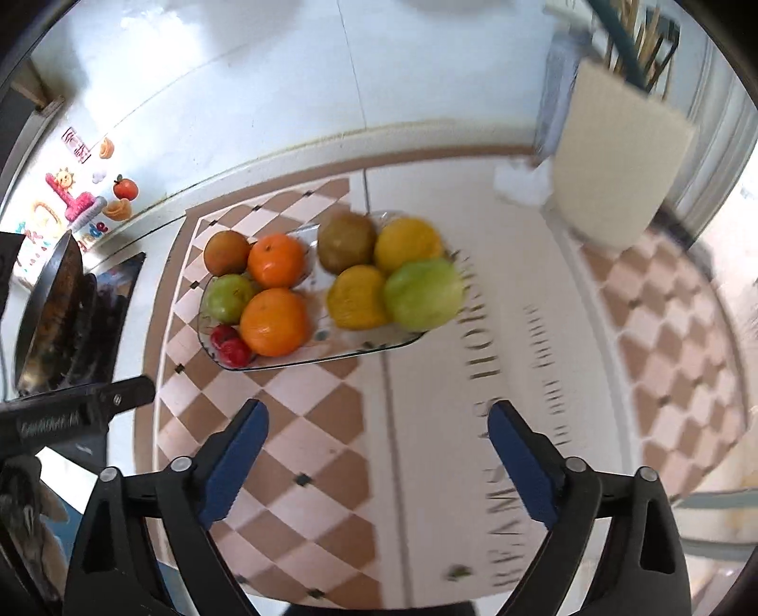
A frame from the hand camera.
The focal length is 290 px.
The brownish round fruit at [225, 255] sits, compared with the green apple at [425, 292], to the left in the photo.
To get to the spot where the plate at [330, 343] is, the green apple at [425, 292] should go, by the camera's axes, 0.077 m to the left, 0.041 m down and 0.064 m forward.
